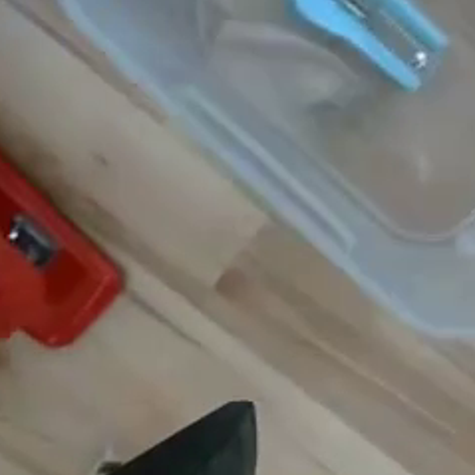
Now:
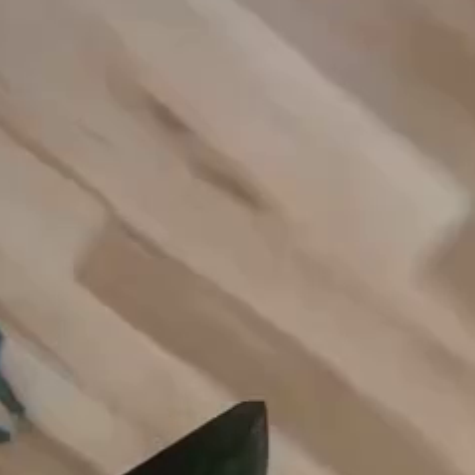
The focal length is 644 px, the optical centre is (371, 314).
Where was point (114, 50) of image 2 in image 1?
[170, 415]
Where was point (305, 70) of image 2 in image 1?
[344, 431]
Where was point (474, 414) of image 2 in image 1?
out of view
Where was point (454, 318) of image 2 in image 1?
out of view
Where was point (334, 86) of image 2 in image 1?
[369, 442]
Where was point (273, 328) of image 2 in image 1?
out of view
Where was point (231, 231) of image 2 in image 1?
out of view
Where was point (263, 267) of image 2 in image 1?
out of view
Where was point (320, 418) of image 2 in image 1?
out of view
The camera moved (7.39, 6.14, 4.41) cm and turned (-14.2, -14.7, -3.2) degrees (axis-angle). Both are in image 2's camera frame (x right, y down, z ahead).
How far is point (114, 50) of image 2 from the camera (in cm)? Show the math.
Match in image 1: (170, 415)
Lens distortion: small
Corrected for the turn = (170, 415) rotated by (14.2, 14.7, 3.2) degrees = (342, 246)
Parallax in x = 342 - 114 = 228 px
Pixels from centre = 342 - 371 = -29 px
Depth = (focal length * move right - pixels from centre * move ahead) / parallax = (644 * 7.39 - (-29) * 4.41) / 228 = (4759.16 - (-127.89)) / 228 = 4887.05 / 228 = 21.4 cm
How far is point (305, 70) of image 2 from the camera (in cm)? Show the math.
Match in image 1: (344, 431)
Lens distortion: small
Corrected for the turn = (344, 431) rotated by (14.2, 14.7, 3.2) degrees = (509, 273)
Parallax in x = 509 - 305 = 204 px
Pixels from centre = 509 - 371 = 138 px
Depth = (focal length * move right - pixels from centre * move ahead) / parallax = (644 * 7.39 - 138 * 4.41) / 204 = (4759.16 - 608.58) / 204 = 4150.58 / 204 = 20.3 cm
